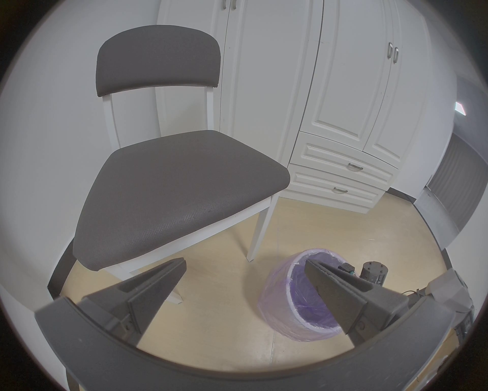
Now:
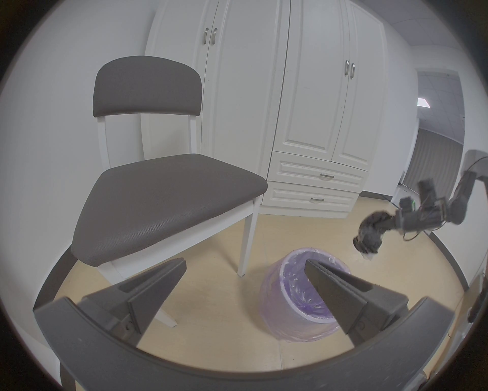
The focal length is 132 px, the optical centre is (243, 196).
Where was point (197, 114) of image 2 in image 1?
[215, 85]
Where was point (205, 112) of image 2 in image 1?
[224, 83]
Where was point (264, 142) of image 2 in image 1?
[291, 120]
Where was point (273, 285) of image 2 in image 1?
[278, 283]
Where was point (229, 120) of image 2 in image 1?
[252, 92]
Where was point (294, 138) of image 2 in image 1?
[326, 119]
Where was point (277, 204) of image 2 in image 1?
[297, 188]
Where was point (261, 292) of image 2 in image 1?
[266, 285]
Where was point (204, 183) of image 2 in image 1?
[214, 172]
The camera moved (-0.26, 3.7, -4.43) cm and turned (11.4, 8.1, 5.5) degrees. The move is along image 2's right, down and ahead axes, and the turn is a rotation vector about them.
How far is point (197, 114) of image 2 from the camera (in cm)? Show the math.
Match in image 1: (215, 85)
Lens distortion: too large to triangulate
Depth by eye ≈ 46.4 cm
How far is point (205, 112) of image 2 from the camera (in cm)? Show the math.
Match in image 1: (224, 83)
Lens distortion: too large to triangulate
Depth by eye ≈ 60.7 cm
